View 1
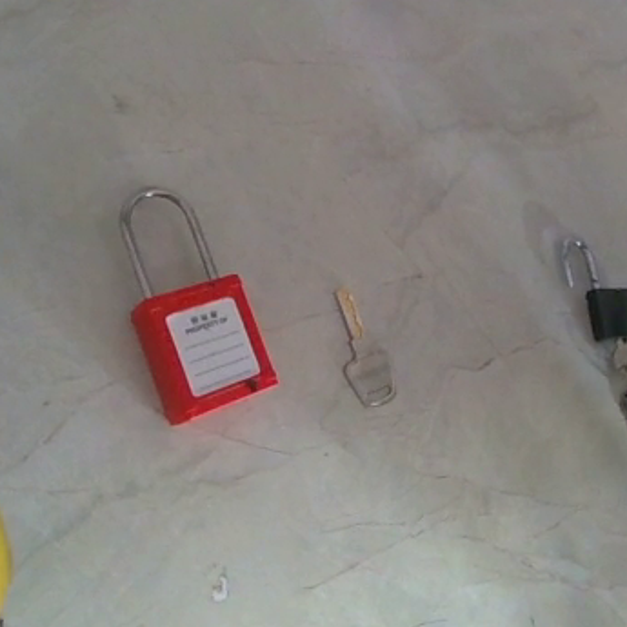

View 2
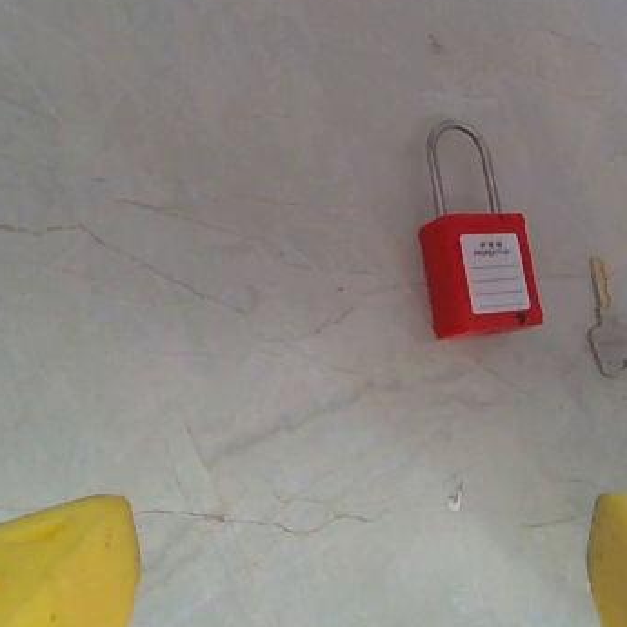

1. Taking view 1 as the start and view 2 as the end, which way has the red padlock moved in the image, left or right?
Right.
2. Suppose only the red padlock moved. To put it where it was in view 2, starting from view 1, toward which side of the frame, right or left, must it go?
Right.
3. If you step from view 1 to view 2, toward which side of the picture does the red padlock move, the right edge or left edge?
Right edge.
